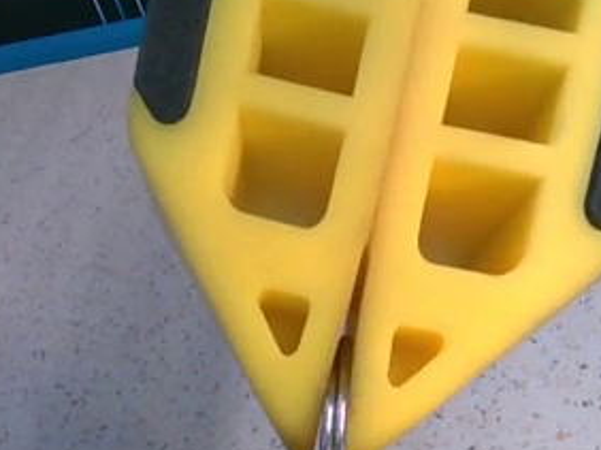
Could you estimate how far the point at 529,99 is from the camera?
0.268 feet

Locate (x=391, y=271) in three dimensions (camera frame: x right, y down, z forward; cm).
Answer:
(0.9, 0.4, 7.9)

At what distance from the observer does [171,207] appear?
0.080 m

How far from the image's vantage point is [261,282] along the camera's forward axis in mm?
79

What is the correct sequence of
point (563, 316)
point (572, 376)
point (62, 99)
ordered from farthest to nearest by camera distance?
point (62, 99), point (563, 316), point (572, 376)

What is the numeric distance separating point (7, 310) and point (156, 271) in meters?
0.086

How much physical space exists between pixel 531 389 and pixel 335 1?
283 mm

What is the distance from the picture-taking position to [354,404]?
0.080 meters

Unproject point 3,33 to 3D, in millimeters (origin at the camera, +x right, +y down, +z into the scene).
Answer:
(-266, -172, 745)

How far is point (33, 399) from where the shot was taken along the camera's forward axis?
1.314 ft

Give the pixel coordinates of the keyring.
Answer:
[333, 438]

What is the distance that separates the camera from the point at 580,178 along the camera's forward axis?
0.254 feet

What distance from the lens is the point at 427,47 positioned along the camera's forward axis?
0.078 meters

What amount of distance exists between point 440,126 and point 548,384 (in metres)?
0.277

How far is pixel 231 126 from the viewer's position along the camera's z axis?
0.259 ft

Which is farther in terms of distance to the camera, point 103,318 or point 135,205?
point 135,205

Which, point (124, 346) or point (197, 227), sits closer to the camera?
point (197, 227)

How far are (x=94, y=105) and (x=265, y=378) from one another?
0.552 m
